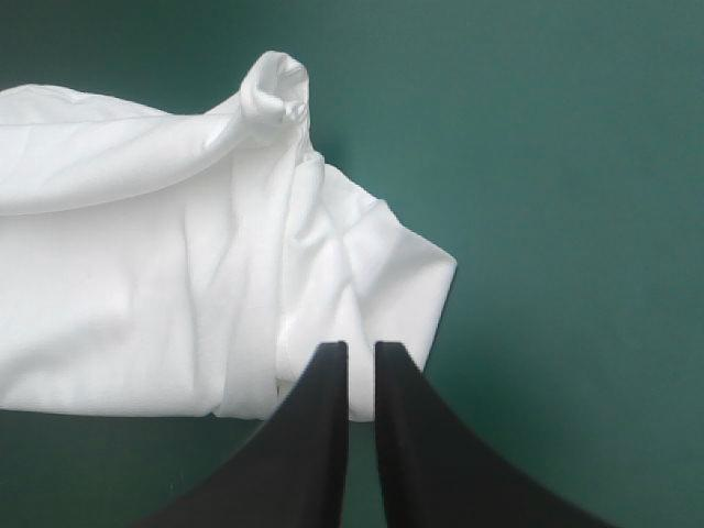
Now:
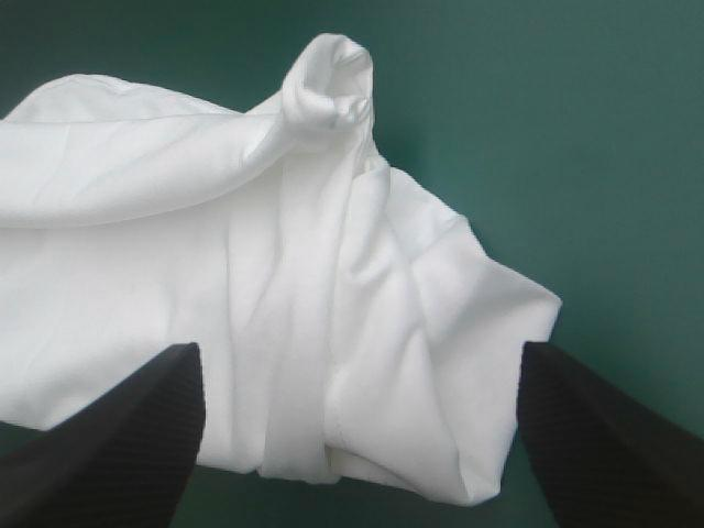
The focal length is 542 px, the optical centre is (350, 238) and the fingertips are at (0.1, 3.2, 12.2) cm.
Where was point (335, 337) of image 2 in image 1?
[284, 291]
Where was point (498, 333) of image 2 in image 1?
[410, 288]
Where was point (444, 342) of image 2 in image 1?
[370, 295]
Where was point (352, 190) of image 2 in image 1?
[295, 176]
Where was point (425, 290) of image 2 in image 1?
[353, 255]
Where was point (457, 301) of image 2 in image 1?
[379, 262]
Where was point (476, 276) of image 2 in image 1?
[393, 241]
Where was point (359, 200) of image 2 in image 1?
[300, 183]
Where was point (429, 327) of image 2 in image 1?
[357, 284]
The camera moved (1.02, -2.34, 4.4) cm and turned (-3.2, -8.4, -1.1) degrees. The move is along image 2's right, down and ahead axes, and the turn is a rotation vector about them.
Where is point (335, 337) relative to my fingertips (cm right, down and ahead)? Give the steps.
Match in image 1: (284, 291)
Lens distortion: small
Corrected for the turn = (284, 291) rotated by (3.2, 8.4, 1.1) degrees = (363, 260)
Disparity in y = 260 − 337 = -77 px
Pixels from centre = 260 − 238 = 22 px
Depth = (focal length × move down − pixels from centre × move ahead) / disparity = (542 × (-2.34) − 22 × 4.4) / (-77) = (-1268.28 − 96.8) / (-77) = -1365.08 / (-77) = 17.7 cm
Right of the camera = (x − centre x) × depth / focal length = (335 − 350) × 17.7 / 542 = -0.5 cm
Down from the camera = (y − centre y) × depth / focal length = (337 − 238) × 17.7 / 542 = 3.2 cm
From the fingertips = (right, down, depth) − fingertips = (-0.5, 3.2, 17.7) − (0.1, 3.2, 12.2) = (-0.6, 0.0, 5.5) cm
Between the fingers? no
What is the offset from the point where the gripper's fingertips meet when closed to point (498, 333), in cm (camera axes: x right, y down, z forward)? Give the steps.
Match in image 1: (410, 288)
Lens distortion: small
Corrected for the turn = (410, 288) rotated by (3.2, 8.4, 1.1) degrees = (491, 260)
Disparity in y = 260 − 333 = -73 px
Pixels from centre = 260 − 238 = 22 px
Depth = (focal length × move down − pixels from centre × move ahead) / disparity = (542 × (-2.34) − 22 × 4.4) / (-73) = (-1268.28 − 96.8) / (-73) = -1365.08 / (-73) = 18.7 cm
Right of the camera = (x − centre x) × depth / focal length = (498 − 350) × 18.7 / 542 = 5.1 cm
Down from the camera = (y − centre y) × depth / focal length = (333 − 238) × 18.7 / 542 = 3.3 cm
From the fingertips = (right, down, depth) − fingertips = (5.1, 3.3, 18.7) − (0.1, 3.2, 12.2) = (5.0, 0.1, 6.5) cm
Between the fingers? no
